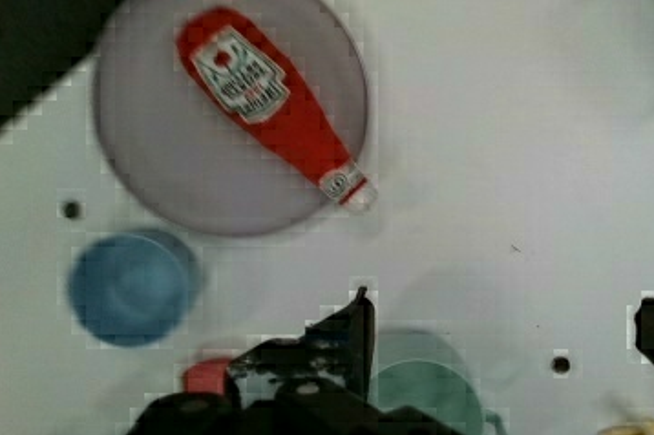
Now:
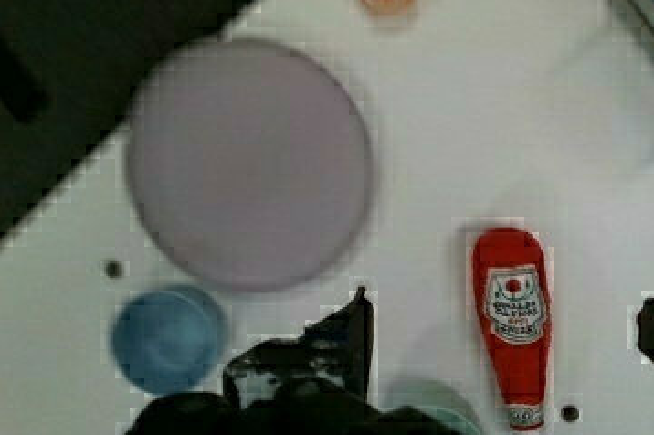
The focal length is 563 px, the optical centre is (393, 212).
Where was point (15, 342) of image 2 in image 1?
out of view
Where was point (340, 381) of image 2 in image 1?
on the gripper
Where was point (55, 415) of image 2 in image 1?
out of view
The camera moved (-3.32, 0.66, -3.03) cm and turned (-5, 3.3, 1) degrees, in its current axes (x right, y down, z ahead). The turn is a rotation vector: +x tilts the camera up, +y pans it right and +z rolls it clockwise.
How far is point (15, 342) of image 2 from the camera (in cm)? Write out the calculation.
In image 1: out of view, so can't triangulate
Estimated depth ≈ 54.3 cm
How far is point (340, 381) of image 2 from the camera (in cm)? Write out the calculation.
In image 1: it moves with the camera, so can't triangulate
Estimated depth ≈ 11.0 cm
